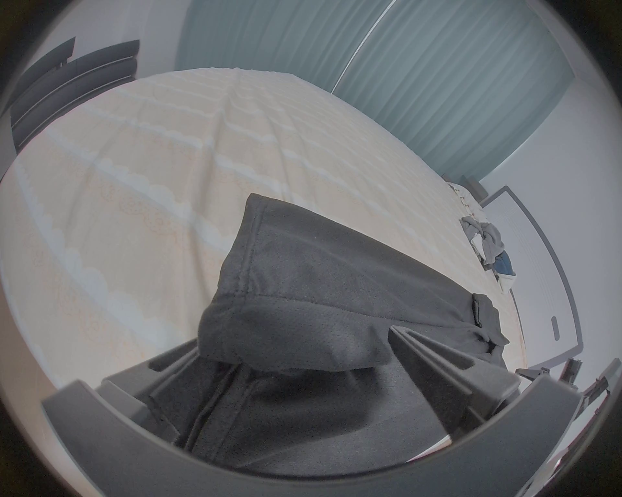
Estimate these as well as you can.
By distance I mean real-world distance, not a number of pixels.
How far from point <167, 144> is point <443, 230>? About 53.2 cm
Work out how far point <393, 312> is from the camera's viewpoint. About 12.6 cm
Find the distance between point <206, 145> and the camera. About 14.0 cm
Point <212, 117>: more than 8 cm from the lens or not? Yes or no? Yes
